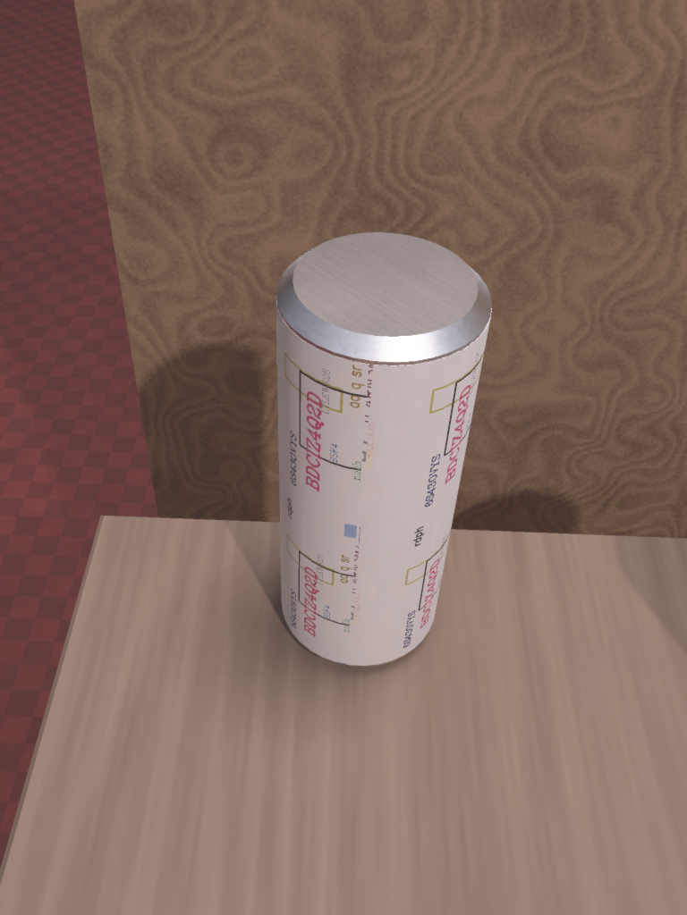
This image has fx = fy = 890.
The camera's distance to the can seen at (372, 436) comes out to 216 millimeters.
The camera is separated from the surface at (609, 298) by 395 millimeters.
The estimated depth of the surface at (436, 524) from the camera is 251 millimeters.
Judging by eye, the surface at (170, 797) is 260 millimeters from the camera.
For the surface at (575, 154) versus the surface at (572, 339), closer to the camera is the surface at (575, 154).
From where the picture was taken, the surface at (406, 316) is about 206 millimeters away.
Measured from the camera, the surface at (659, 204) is 363 millimeters away.
